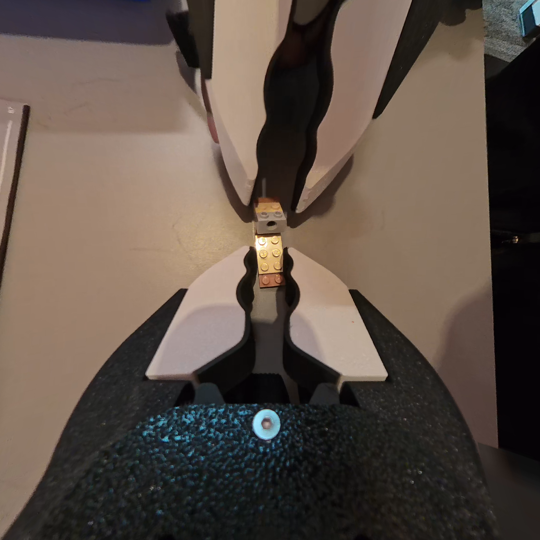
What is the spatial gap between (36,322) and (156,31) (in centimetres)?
19.3

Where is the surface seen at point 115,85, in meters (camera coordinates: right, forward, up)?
(-0.096, 0.140, 0.114)

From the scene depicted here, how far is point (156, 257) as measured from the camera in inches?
5.30

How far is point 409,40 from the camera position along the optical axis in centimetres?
8.7

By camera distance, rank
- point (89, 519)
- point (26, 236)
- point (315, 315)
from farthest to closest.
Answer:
point (26, 236) > point (315, 315) > point (89, 519)

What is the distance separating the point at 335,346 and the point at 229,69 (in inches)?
4.28

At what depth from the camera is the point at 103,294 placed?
127mm

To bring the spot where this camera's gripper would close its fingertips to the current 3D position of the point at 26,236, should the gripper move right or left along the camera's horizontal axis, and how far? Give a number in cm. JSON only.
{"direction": "left", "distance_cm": 13.2}

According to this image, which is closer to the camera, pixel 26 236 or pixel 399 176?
pixel 26 236

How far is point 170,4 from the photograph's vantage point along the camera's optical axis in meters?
0.152

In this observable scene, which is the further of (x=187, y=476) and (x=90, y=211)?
(x=90, y=211)

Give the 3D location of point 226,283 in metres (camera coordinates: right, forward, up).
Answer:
(-0.018, 0.096, -0.006)

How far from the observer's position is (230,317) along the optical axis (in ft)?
0.263

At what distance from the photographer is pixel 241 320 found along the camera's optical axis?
0.258 feet

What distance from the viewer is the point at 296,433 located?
4.7cm

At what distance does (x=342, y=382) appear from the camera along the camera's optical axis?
0.062m

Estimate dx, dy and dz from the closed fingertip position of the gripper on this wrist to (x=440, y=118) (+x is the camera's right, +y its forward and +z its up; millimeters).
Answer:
(139, 40, 111)

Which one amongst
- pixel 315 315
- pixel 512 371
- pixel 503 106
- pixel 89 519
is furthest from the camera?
pixel 503 106

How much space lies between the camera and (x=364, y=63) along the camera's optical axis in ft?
0.296

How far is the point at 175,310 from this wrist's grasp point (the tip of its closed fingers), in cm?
7.4

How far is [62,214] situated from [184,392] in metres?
0.133

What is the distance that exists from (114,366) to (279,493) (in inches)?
2.08

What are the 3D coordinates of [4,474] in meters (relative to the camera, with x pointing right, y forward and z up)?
(-0.130, 0.111, -0.100)

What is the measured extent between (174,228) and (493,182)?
0.252 m

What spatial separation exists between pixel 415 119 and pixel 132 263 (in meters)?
0.231

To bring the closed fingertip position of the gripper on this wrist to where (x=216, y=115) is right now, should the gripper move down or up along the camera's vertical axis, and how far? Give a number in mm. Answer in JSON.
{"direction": "up", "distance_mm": 55}

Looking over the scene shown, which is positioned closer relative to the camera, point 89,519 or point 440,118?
point 89,519
